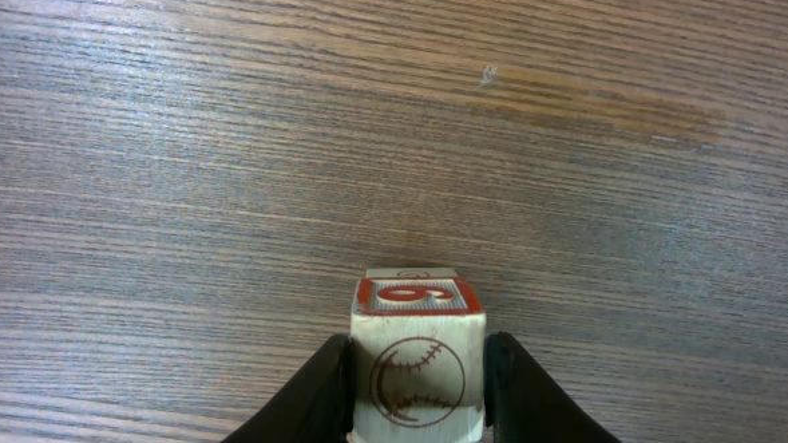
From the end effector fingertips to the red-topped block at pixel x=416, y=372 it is 0.4 cm.
